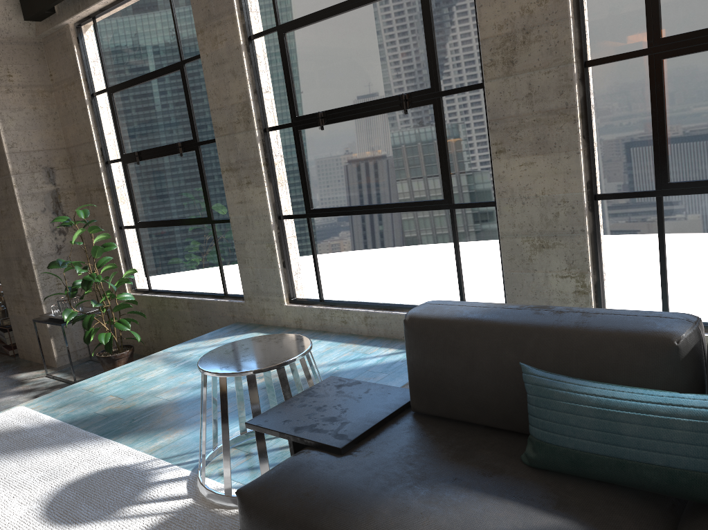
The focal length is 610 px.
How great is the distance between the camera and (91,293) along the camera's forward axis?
629 cm

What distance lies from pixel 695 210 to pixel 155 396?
9.57 ft

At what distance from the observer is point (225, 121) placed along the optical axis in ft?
14.7

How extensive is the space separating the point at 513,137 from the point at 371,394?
1.68 meters

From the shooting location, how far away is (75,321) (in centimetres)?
523

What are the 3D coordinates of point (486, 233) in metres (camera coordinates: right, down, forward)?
(0.74, -0.17, 3.40)

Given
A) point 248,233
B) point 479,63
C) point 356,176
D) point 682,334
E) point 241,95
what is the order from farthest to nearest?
point 248,233 > point 241,95 > point 356,176 > point 479,63 > point 682,334

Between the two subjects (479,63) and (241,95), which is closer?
(479,63)

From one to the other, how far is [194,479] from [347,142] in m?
2.25

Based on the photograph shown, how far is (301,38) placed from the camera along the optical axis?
3926 mm

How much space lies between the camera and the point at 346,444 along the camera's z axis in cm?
171

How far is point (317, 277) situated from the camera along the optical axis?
432cm

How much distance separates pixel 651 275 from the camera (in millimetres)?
2891

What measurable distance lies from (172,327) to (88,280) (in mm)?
888

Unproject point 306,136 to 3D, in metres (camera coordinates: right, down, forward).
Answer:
(-0.32, -0.86, 4.09)

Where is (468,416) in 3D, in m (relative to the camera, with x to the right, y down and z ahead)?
(0.33, 0.43, 1.76)

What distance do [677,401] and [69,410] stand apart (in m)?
3.19

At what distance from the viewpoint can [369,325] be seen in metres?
4.02

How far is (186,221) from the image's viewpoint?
517 centimetres

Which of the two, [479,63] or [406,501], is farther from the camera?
[479,63]

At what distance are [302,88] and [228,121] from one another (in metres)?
0.73

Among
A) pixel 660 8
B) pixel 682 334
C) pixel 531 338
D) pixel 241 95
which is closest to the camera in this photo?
pixel 682 334

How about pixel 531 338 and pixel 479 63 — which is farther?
pixel 479 63
